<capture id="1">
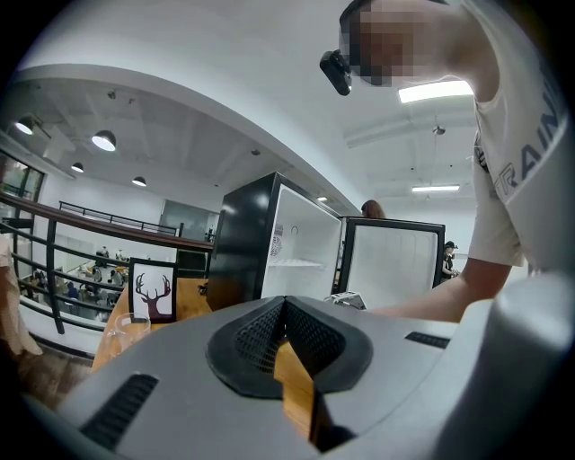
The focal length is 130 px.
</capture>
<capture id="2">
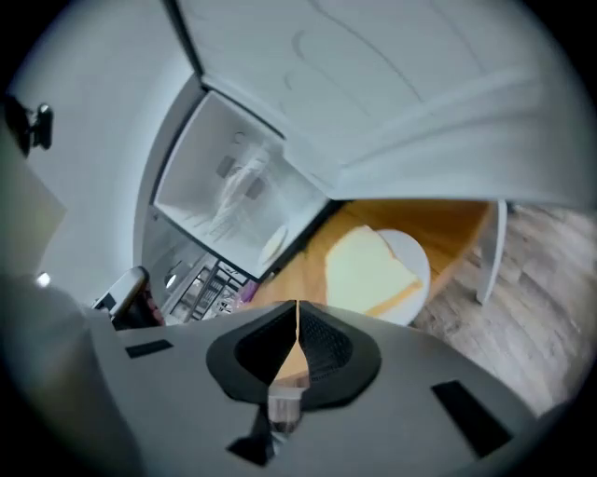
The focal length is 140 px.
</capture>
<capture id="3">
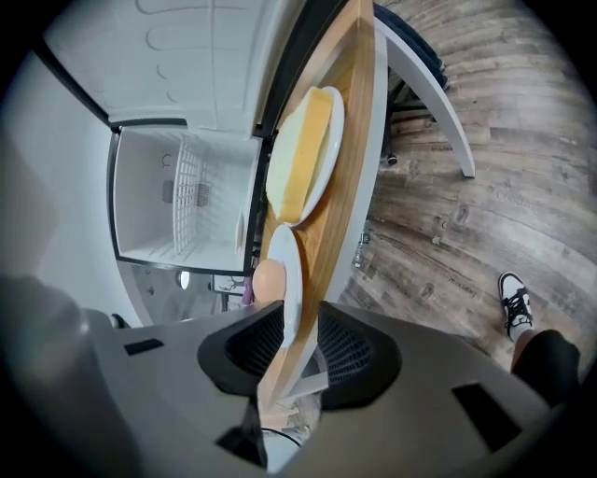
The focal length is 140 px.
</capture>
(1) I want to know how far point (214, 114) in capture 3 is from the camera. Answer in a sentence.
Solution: It's about 19 centimeters away.
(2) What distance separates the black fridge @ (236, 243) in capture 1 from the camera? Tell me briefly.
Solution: Estimated at 37 centimeters.
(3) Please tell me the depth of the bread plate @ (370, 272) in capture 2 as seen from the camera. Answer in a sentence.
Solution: The depth is 16 centimeters.
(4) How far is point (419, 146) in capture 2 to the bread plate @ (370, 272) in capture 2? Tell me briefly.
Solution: roughly 16 centimeters
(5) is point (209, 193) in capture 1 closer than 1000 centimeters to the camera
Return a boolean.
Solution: true
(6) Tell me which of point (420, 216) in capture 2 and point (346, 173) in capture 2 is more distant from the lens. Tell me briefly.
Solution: Point (346, 173) in capture 2, I'd say.
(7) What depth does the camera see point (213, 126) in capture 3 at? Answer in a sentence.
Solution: The camera is 20 centimeters from point (213, 126) in capture 3.
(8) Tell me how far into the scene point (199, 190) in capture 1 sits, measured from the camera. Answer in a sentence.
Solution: That's 448 centimeters.
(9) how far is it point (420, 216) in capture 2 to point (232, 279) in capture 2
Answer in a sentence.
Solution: It's about 86 centimeters.
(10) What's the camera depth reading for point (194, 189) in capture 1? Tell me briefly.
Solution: Maybe 439 centimeters.
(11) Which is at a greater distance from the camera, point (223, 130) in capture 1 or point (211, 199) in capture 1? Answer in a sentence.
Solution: Point (211, 199) in capture 1, it's more distant.
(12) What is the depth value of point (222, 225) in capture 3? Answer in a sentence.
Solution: It's roughly 54 centimeters from the lens.
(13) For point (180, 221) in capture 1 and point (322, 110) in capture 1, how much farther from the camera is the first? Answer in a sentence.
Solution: It's 260 centimeters farther away.
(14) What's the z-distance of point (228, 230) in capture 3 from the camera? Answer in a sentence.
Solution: It's roughly 55 centimeters from the lens.
